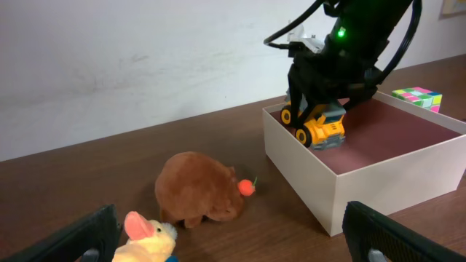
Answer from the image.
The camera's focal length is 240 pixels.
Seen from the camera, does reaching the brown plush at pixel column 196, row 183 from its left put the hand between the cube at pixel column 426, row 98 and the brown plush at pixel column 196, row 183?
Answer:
no
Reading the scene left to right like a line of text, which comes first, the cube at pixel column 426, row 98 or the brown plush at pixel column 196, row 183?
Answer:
the brown plush
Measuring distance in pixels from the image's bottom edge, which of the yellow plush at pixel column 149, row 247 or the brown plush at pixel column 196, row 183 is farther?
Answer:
the brown plush
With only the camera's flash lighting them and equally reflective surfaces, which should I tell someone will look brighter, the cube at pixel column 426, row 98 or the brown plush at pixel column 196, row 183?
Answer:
the brown plush
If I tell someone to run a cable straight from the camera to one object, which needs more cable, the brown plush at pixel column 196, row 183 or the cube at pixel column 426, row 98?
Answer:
the cube
